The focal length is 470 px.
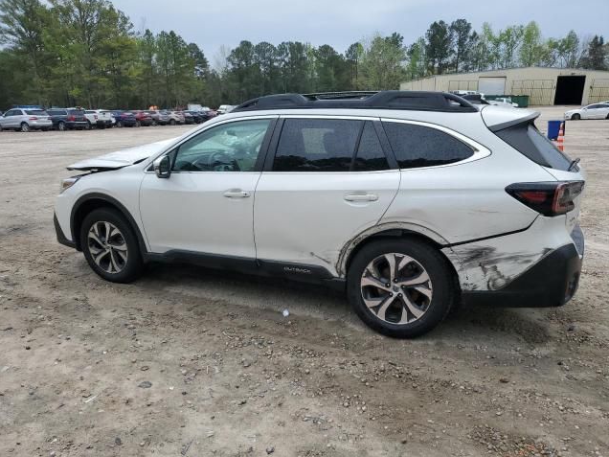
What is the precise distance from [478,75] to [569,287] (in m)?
74.6

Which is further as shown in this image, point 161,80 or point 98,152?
point 161,80

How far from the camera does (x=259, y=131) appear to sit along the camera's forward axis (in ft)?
13.1

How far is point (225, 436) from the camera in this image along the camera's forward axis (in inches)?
103

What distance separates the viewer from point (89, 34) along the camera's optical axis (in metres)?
51.4

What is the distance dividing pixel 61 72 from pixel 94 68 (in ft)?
10.9

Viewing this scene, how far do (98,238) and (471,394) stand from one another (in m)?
3.68

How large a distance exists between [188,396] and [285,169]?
5.98ft

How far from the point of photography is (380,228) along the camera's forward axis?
11.2ft

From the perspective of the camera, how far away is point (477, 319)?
388cm

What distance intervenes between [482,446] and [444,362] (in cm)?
81

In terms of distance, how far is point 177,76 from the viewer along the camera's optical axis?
235 feet

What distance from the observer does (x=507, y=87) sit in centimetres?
7010

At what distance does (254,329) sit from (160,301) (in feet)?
3.55

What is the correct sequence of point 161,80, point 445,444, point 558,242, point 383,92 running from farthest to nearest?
point 161,80, point 383,92, point 558,242, point 445,444

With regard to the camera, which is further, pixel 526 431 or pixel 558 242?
pixel 558 242

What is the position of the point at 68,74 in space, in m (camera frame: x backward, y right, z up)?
(-51.33, -25.58, 16.71)

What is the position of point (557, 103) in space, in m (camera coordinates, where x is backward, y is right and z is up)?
(-70.92, 37.92, 18.64)

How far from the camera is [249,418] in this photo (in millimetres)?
2771

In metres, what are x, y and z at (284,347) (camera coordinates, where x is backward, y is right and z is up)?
(-3.54, -0.15, -0.89)

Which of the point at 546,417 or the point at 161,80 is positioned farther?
the point at 161,80

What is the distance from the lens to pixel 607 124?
32.0 m

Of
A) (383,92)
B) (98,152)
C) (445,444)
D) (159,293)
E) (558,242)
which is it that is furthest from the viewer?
(98,152)
